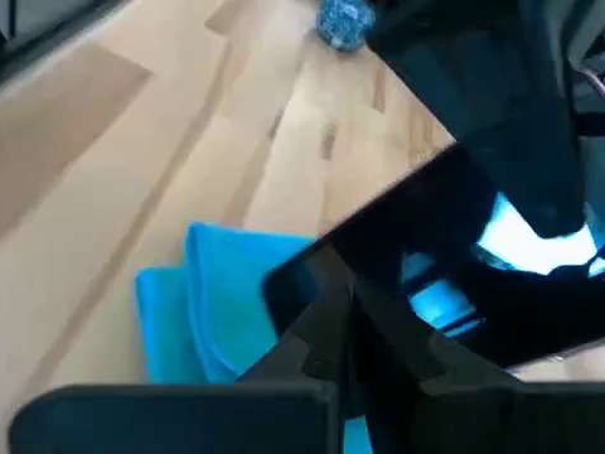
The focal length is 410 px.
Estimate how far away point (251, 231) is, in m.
0.222
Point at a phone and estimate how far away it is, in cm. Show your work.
Pixel: (530, 295)
Opposite edges: (431, 161), (540, 358)
Size in the image = √((540 − 431)² + (358 − 161)²) = 225 px
Actual size ≈ 7.3 cm
Distance = focal length × actual size ÷ size in the image = 410 × 7.3 ÷ 225 = 13.3 cm
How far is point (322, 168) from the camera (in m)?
0.301
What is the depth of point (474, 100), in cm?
12.3
